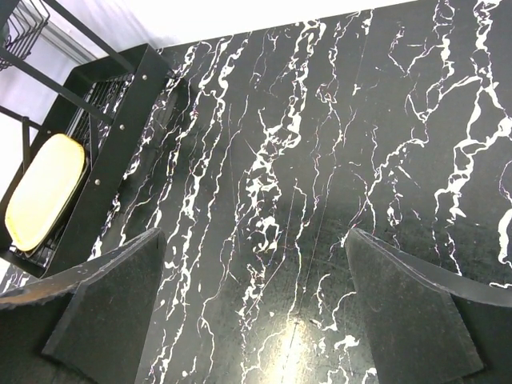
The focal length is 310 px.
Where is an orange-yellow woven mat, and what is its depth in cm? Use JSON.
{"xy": [44, 188], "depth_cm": 56.6}
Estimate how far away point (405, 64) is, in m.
0.365
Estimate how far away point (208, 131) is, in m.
0.478
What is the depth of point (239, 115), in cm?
45.9
